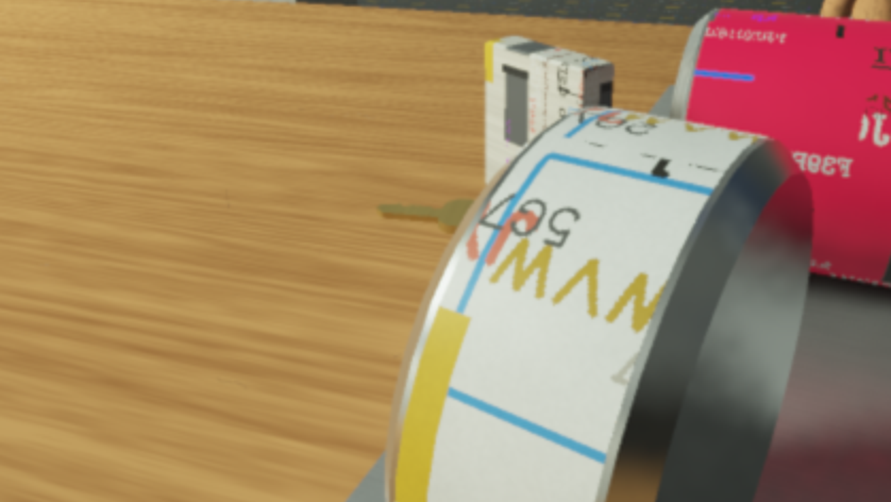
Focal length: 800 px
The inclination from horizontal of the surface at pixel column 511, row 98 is 90°.
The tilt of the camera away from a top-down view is 61°.
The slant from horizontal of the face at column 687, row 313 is 54°.
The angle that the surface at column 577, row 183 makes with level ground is 22°.
